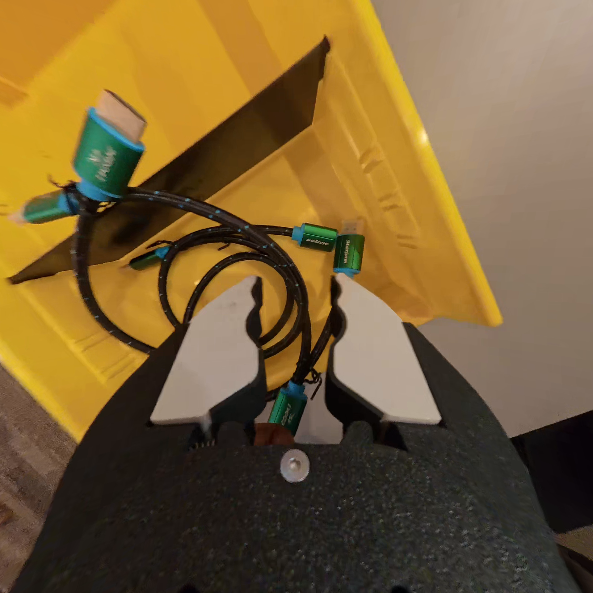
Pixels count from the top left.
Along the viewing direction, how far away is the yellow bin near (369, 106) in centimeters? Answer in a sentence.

Judging by eye, the yellow bin near (369, 106) is 10.2 centimetres from the camera.

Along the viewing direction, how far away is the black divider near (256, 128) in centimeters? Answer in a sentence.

Judging by eye, the black divider near (256, 128) is 13.4 centimetres from the camera.

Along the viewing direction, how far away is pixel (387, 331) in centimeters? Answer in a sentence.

Judging by eye, pixel (387, 331) is 8.9 centimetres from the camera.

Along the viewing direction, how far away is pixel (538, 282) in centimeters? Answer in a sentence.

Judging by eye, pixel (538, 282) is 19.5 centimetres from the camera.

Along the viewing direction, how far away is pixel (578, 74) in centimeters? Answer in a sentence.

Judging by eye, pixel (578, 74) is 16.0 centimetres from the camera.

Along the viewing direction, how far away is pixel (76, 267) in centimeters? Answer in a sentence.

Judging by eye, pixel (76, 267) is 12.8 centimetres from the camera.

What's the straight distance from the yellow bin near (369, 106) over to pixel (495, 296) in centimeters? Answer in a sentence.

Between the yellow bin near (369, 106) and pixel (495, 296), the distance is 18.1 centimetres.

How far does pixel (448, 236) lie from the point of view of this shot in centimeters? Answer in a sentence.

Pixel (448, 236) lies at roughly 10.0 centimetres from the camera.

